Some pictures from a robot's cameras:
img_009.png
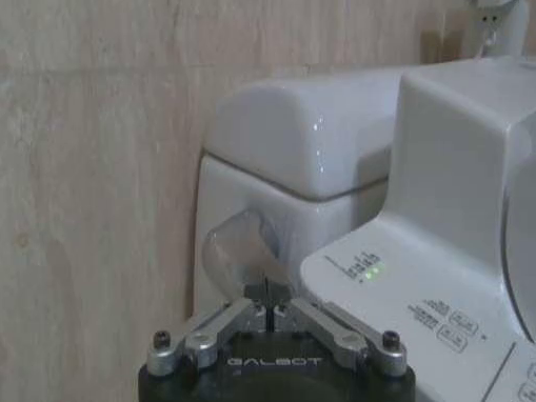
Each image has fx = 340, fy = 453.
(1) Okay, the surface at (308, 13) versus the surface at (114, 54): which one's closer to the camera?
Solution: the surface at (114, 54)
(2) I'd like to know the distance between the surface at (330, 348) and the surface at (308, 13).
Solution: 0.398 meters
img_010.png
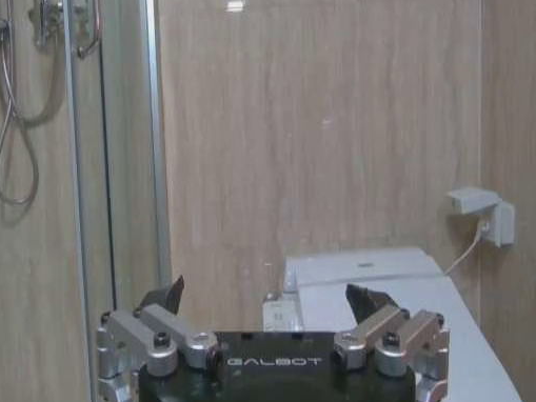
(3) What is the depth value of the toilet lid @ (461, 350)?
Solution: 0.697 meters
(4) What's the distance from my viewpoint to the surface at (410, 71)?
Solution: 1.147 meters
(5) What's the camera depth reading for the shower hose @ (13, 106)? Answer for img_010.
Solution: 1.089 meters
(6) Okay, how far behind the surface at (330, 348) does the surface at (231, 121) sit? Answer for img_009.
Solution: 0.183 meters
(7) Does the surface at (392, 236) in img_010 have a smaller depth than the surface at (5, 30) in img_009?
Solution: no
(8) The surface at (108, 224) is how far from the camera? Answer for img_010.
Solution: 0.763 meters
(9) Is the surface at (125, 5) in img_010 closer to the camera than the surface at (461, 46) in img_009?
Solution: no
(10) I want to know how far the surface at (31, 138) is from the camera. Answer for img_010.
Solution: 1.117 meters
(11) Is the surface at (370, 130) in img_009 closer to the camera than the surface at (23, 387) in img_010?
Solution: yes
